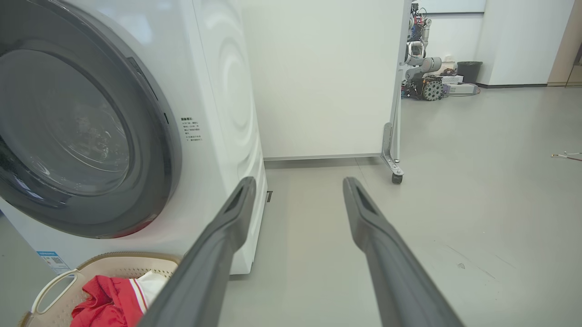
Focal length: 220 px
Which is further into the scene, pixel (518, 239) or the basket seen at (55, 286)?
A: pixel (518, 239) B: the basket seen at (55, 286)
A
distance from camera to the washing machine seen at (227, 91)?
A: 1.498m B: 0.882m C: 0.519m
C
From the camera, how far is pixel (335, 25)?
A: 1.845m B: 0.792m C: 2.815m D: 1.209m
B
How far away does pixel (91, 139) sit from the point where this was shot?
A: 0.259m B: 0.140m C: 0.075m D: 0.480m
D
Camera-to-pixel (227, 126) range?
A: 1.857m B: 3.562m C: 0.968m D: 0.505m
D
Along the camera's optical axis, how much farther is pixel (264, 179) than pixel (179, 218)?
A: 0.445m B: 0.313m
A
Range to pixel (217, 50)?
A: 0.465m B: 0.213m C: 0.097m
A
